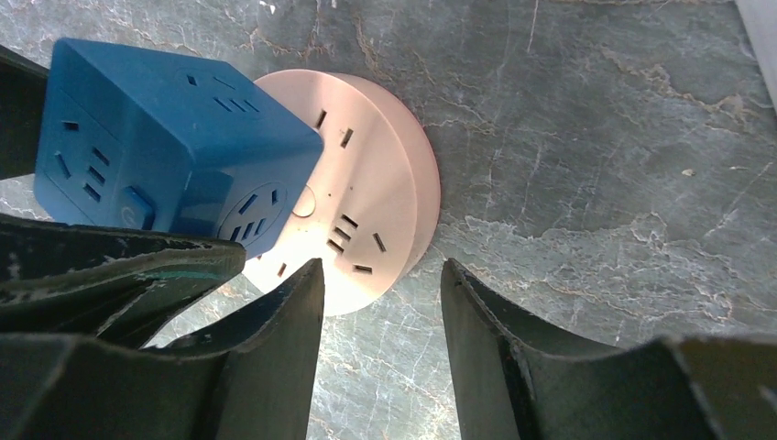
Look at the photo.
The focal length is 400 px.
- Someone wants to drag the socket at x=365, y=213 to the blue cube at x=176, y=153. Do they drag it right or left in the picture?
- left
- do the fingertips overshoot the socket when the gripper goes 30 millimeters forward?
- yep
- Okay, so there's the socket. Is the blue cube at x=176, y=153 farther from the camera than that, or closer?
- closer
